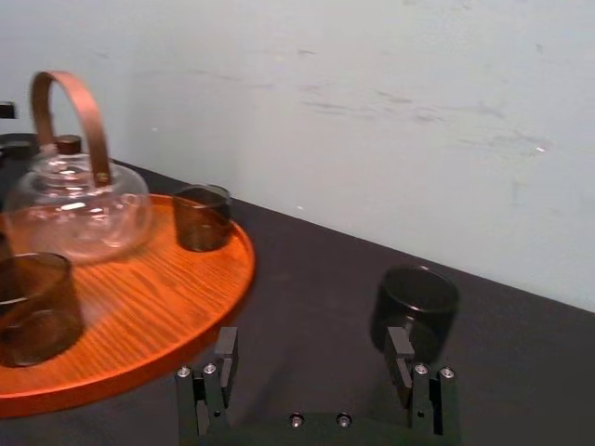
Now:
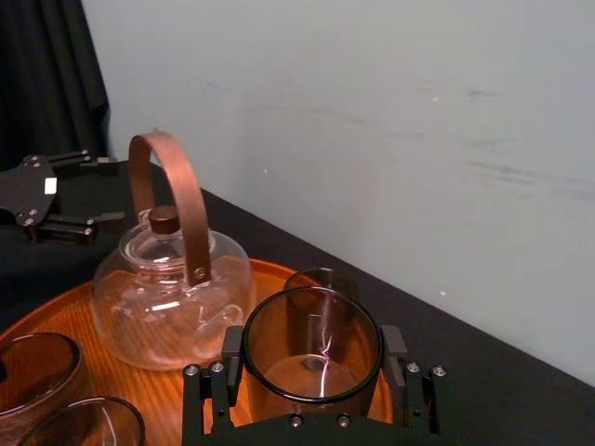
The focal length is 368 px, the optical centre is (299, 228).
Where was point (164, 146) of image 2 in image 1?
[65, 78]
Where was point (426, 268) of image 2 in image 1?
[286, 189]
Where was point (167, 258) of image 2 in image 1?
[73, 172]
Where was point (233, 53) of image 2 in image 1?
[117, 21]
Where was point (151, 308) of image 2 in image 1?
[61, 208]
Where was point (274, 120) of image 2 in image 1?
[159, 81]
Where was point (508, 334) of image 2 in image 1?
[343, 229]
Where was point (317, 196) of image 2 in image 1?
[201, 144]
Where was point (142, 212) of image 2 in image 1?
[44, 144]
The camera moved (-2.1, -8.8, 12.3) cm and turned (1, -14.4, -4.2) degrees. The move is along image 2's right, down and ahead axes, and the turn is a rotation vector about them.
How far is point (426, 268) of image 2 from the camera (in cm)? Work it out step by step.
In image 1: (286, 189)
Lens distortion: small
Without the rotation = (286, 189) rotated by (-1, 14.4, 4.2) degrees = (382, 197)
Disparity in y = 197 - 268 = -71 px
Pixels from centre = 197 - 228 = -31 px
Depth = (focal length · move down - pixels from centre · move ahead) / disparity = (368 · (-8.8) - (-31) · 12.3) / (-71) = (-3238.4 - (-381.3)) / (-71) = -2857.1 / (-71) = 40.2 cm
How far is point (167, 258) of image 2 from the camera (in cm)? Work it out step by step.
In image 1: (73, 172)
Lens distortion: small
Without the rotation = (73, 172) rotated by (-1, 14.4, 4.2) degrees = (190, 173)
Disparity in y = 173 - 258 = -85 px
Pixels from centre = 173 - 228 = -55 px
Depth = (focal length · move down - pixels from centre · move ahead) / disparity = (368 · (-8.8) - (-55) · 12.3) / (-85) = (-3238.4 - (-676.5)) / (-85) = -2561.9 / (-85) = 30.1 cm
